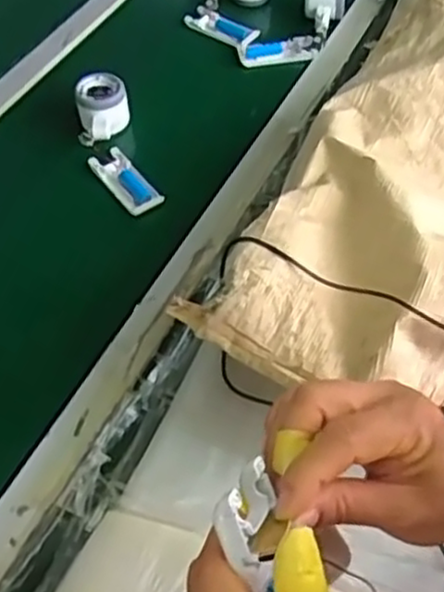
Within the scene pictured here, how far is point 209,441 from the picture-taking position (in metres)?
0.643

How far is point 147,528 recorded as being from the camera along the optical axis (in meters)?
0.589

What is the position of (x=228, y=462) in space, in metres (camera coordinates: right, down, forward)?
(0.007, 0.142, 0.632)

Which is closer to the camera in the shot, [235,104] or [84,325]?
[84,325]

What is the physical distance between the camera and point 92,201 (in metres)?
0.787

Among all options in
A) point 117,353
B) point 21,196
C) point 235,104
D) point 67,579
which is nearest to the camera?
point 67,579

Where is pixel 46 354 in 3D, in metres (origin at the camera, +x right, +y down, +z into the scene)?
(-0.192, 0.064, 0.822)

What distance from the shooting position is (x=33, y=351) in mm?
822

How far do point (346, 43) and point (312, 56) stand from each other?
0.182 feet

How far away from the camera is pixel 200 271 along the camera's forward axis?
0.743 metres

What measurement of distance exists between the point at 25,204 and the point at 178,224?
16.2 centimetres

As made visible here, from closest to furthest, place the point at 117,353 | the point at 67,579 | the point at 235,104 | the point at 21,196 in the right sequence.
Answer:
the point at 67,579 < the point at 117,353 < the point at 21,196 < the point at 235,104

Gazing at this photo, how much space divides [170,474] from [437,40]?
60.7 cm

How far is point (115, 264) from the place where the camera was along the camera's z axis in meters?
0.792

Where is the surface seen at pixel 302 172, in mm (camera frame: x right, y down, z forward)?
(81, -123, 707)

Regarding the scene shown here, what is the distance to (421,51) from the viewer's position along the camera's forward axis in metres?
0.851

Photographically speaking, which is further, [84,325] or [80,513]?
[84,325]

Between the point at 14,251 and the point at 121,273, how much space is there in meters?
0.117

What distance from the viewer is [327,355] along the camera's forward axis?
0.568 m

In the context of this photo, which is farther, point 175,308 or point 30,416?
point 30,416

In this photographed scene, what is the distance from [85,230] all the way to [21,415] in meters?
0.221

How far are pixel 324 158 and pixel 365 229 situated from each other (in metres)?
0.103

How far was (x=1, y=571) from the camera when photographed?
586mm
